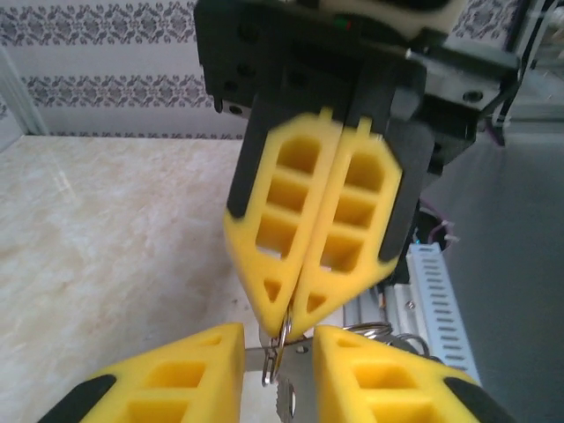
1. Compute the depth of pixel <117, 343> in camera coordinates. (Unit: cm)
38.2 cm or so.
2. Range to pixel <144, 142> in cm?
I'd estimate 72.2 cm.
3. Estimate depth: pixel <504, 300>. (Unit: cm)
The camera is 39.7 cm from pixel <504, 300>.
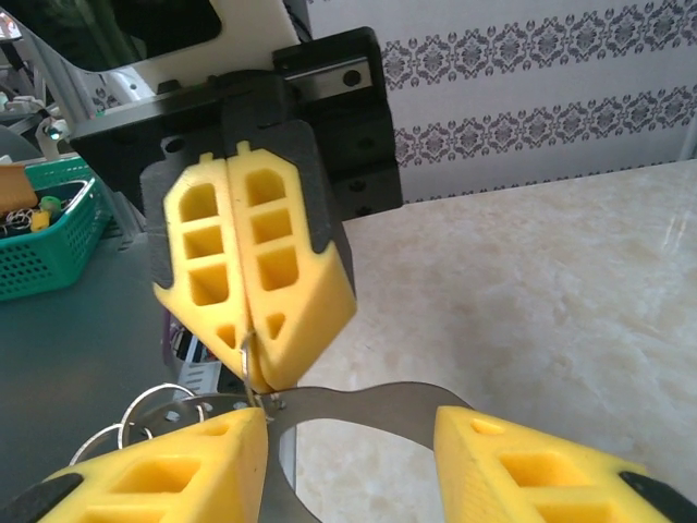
4. Compute the depth of pixel <669, 441> in camera coordinates. (Unit: cm)
33.6 cm or so.
5. Range to pixel <290, 52> in cm?
I'd estimate 13.6 cm.
6. Estimate depth: pixel <125, 20>. (Unit: cm)
The camera is 10.7 cm from pixel <125, 20>.
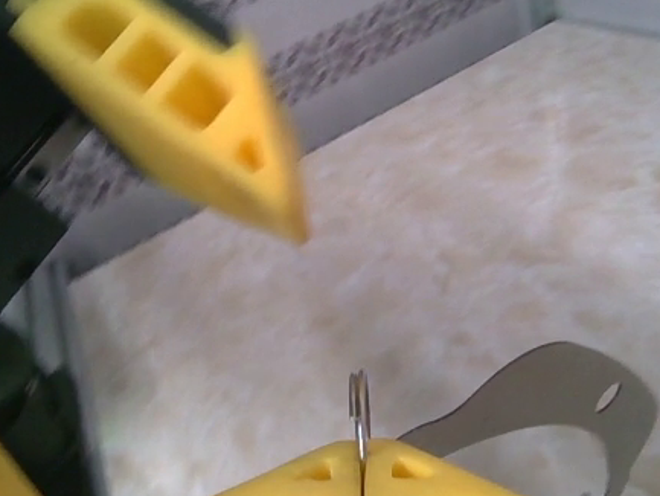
7. Compute the depth of pixel <119, 457> in camera coordinates. (Unit: cm)
44.4 cm or so.
8. Range to pixel <506, 135> in cm?
I'd estimate 61.7 cm.
9. Estimate depth: pixel <150, 316>. (Unit: cm)
The camera is 56.9 cm from pixel <150, 316>.
